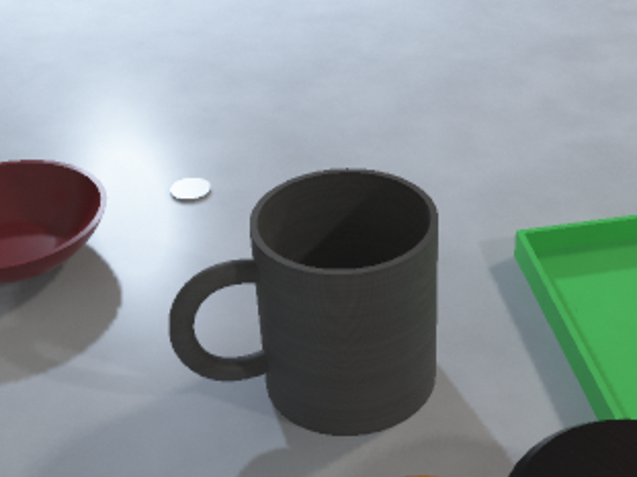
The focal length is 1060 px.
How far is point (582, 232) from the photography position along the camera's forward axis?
1.757 feet

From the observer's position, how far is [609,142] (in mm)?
631

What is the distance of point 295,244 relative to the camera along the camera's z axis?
468mm

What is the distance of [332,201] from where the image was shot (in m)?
0.464

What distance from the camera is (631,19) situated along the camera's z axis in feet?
2.549

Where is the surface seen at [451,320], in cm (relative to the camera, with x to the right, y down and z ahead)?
(6.3, 3.9, 50.3)

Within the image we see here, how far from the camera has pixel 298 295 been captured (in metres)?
0.409

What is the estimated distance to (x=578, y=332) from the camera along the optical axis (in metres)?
0.485

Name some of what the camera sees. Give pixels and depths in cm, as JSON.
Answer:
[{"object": "bowl", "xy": [3, 220], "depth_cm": 58.4}, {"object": "mug", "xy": [324, 320], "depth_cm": 41.1}]

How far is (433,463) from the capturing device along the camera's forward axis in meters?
0.430

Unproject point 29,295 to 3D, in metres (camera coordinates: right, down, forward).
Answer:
(-0.137, 0.027, 0.537)
